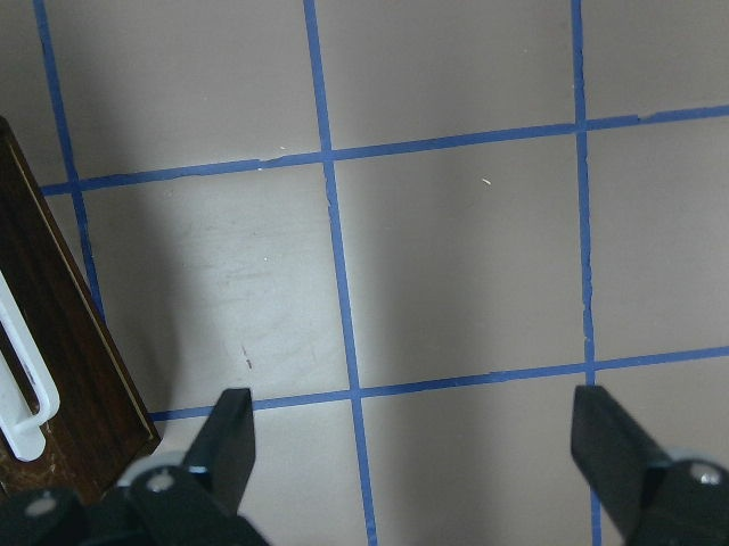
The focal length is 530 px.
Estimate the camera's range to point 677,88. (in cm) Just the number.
48.7
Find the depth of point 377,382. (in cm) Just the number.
53.1
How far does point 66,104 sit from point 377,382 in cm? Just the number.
38.7
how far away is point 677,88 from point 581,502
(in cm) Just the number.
42.3
